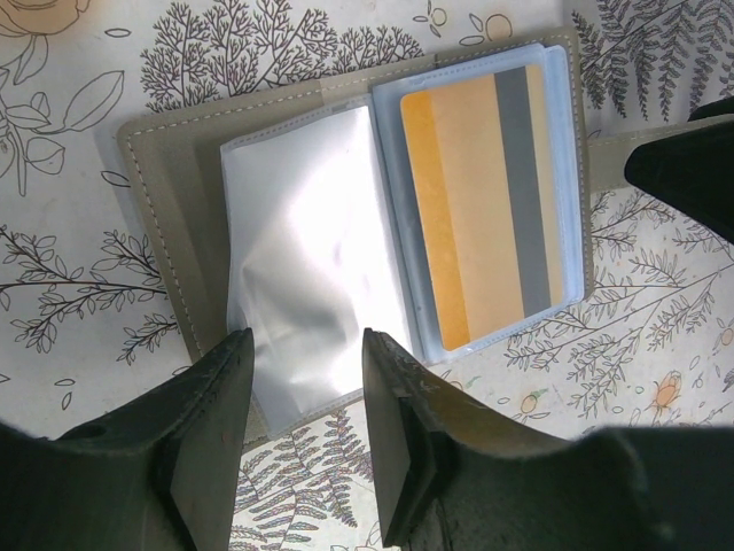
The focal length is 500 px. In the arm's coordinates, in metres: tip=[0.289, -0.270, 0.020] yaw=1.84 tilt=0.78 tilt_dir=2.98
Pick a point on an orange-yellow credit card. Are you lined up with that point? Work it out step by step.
Orange-yellow credit card: pixel (474, 121)
Going straight down, the gripper lands at: (300, 336)
Gap right in the image ≈ 0.055 m
Gap up in the image ≈ 0.067 m
Image right, in the arm's axes = (cos(yaw), sin(yaw)) = (cos(1.84), sin(1.84)) = (-0.266, 0.964)
Image up, in the arm's axes = (-sin(yaw), cos(yaw)) = (-0.964, -0.266)
Move = gap right × image right + gap up × image up = 0.055 × (-0.266, 0.964) + 0.067 × (-0.964, -0.266) = (-0.079, 0.035) m
Target = tip + move = (0.289, -0.270) + (-0.079, 0.035) = (0.210, -0.235) m
Length of the move = √((-0.079)² + 0.035²) = 0.086 m
Lined up (within 0.02 m)? 0.086 ≥ 0.02, so no
